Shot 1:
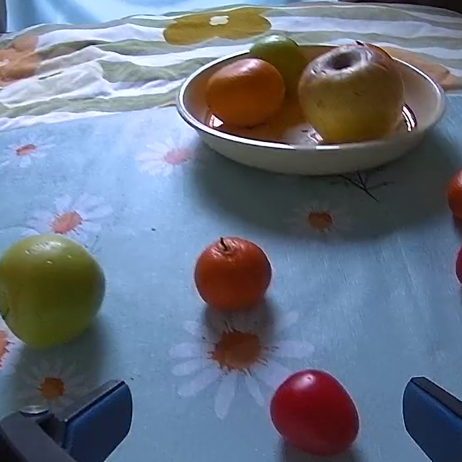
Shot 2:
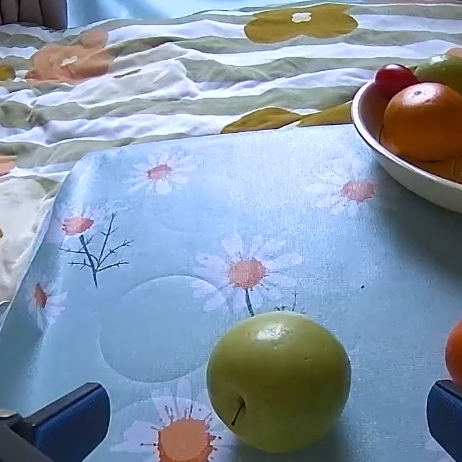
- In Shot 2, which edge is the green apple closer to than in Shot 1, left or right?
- Right
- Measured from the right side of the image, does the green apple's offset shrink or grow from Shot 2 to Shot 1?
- Grow
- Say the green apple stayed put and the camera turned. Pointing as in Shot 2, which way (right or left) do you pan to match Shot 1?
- Right
